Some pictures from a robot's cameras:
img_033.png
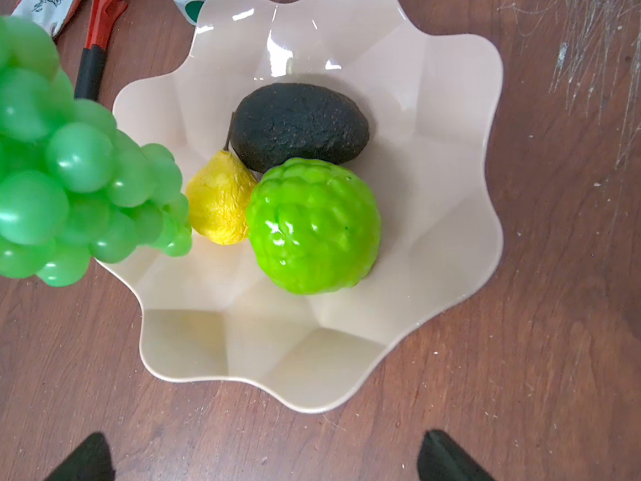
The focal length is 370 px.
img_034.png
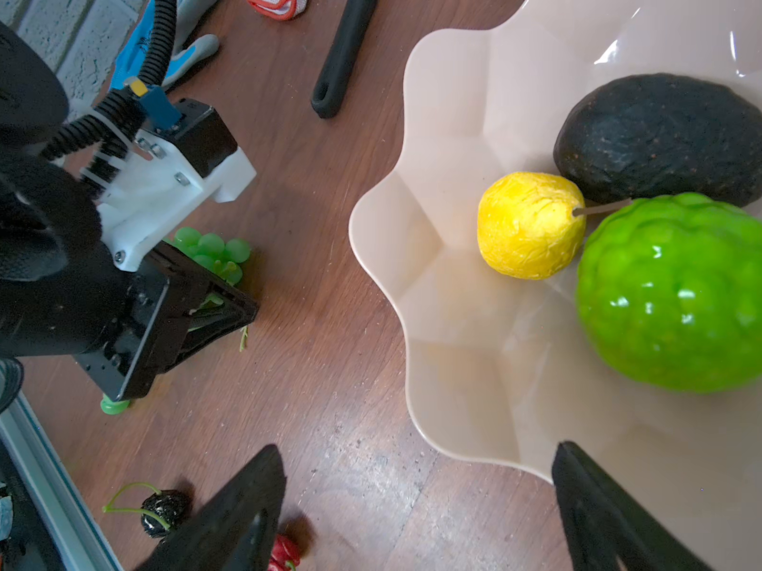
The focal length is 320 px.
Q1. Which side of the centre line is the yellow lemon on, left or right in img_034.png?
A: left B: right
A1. B

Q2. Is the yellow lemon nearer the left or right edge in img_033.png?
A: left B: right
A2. A

